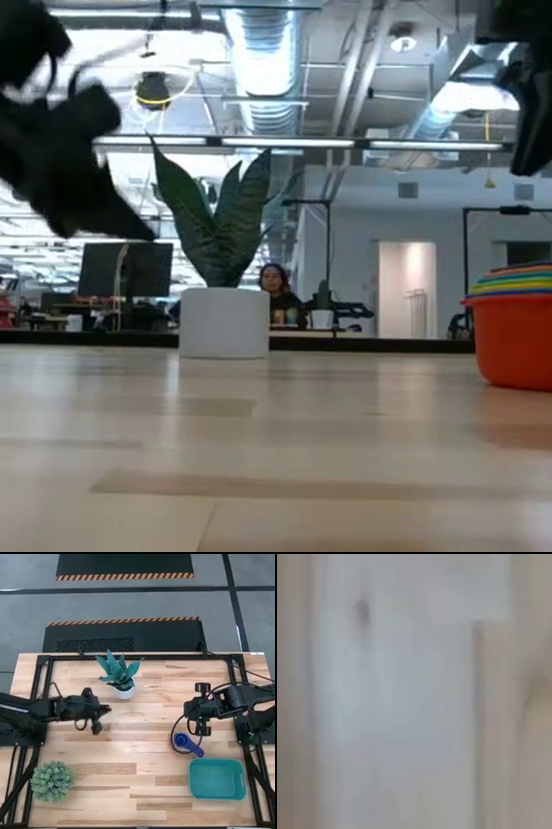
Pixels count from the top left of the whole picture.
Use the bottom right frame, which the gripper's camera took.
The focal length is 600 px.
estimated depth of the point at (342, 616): 272mm.
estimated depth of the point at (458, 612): 291mm.
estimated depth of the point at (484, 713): 289mm.
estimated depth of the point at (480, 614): 295mm.
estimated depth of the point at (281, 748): 255mm.
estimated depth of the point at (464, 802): 280mm.
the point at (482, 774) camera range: 285mm.
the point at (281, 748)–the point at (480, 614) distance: 115mm.
